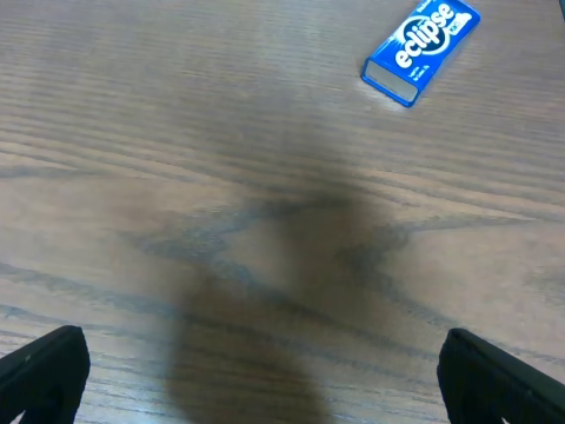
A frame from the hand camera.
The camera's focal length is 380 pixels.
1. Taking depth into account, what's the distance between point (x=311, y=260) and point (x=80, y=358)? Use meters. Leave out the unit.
0.132
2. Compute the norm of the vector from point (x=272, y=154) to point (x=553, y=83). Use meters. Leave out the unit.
0.193
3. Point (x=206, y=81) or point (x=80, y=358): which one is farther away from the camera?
point (x=206, y=81)
